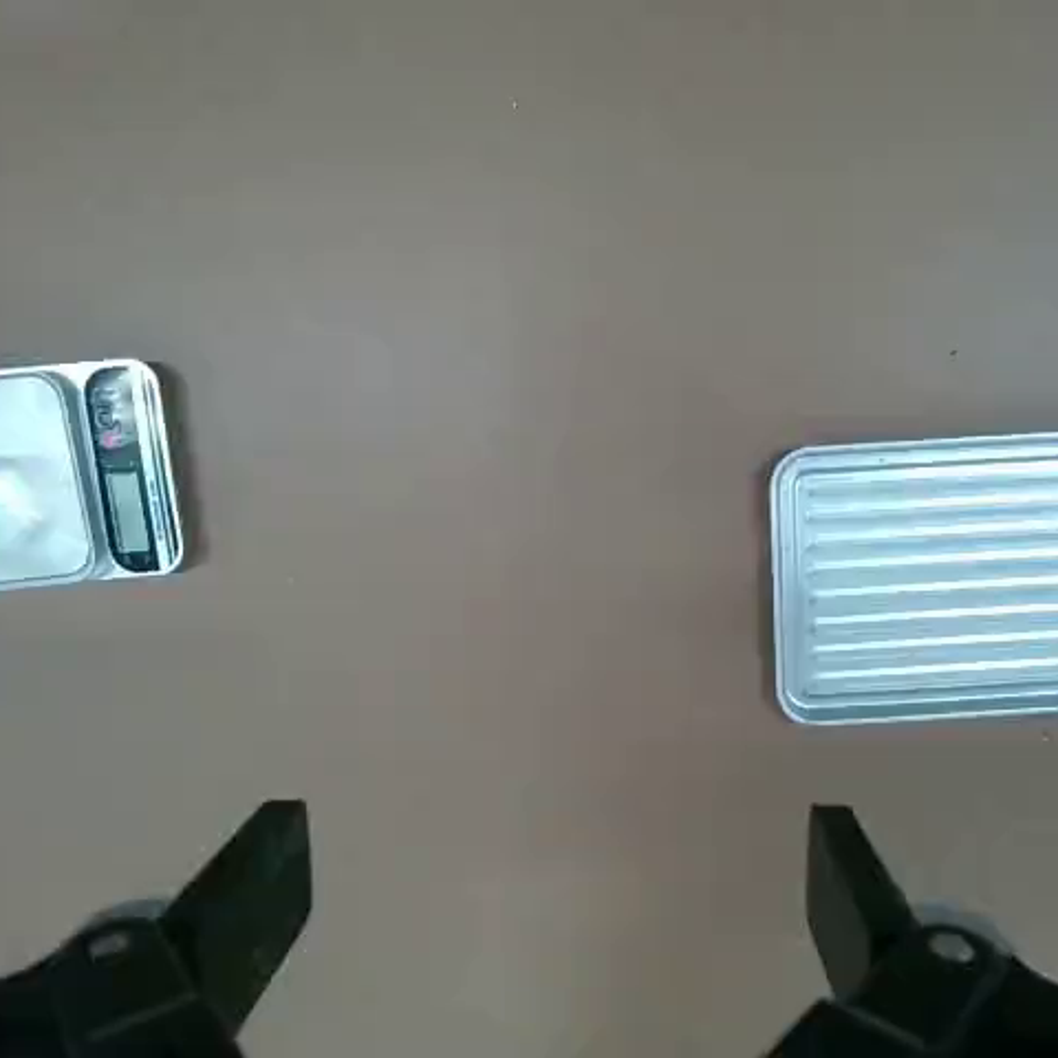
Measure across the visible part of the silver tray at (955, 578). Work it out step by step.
Real size: about 19.7 cm
Edge pixels: (952, 439), (968, 714)
Size in the image = sqrt((968 - 952)^2 + (714 - 439)^2) = 275 px
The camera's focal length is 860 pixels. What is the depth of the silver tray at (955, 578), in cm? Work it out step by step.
Distance from the camera = focal length * real size / size in the image = 860 * 19.7 / 275 = 61.6 cm
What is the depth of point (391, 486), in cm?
59.9
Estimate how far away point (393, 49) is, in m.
0.555
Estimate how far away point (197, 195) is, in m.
0.570
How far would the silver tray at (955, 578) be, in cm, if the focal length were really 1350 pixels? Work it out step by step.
Distance from the camera = focal length * real size / size in the image = 1350 * 19.7 / 275 = 96.7 cm
